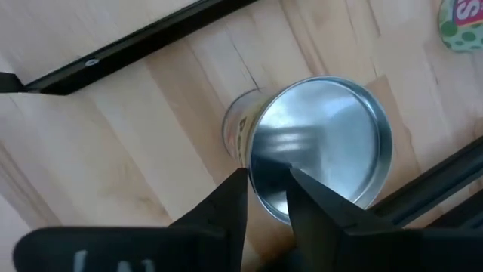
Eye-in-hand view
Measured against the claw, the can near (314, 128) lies right.
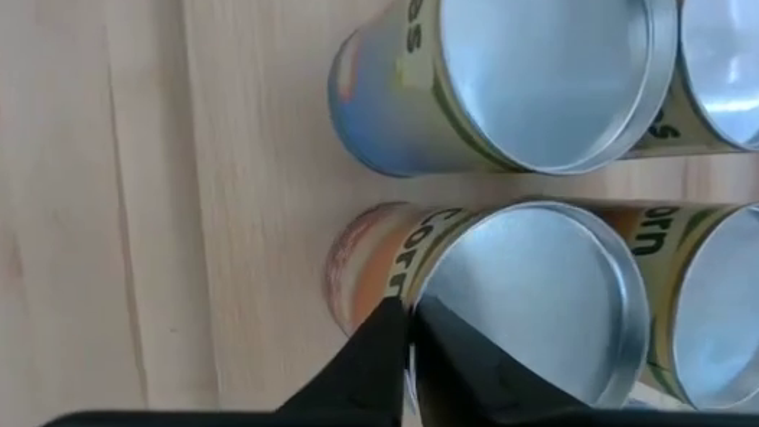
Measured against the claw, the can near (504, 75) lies right.
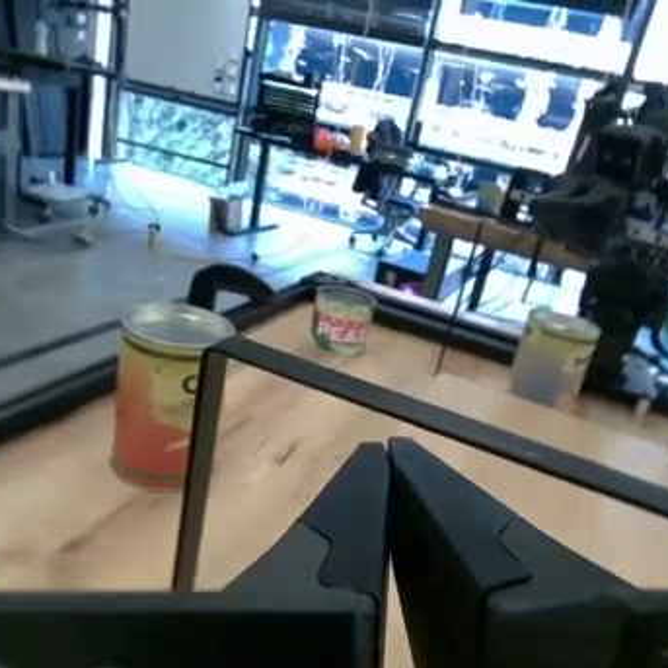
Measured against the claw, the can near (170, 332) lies left.
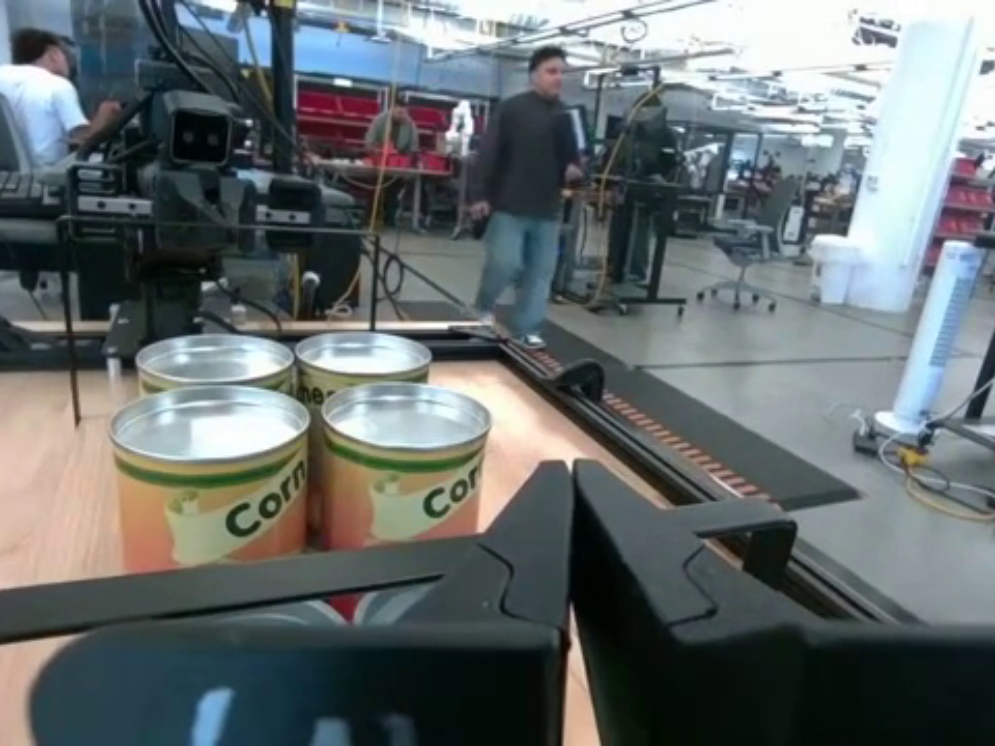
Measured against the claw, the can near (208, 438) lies left.
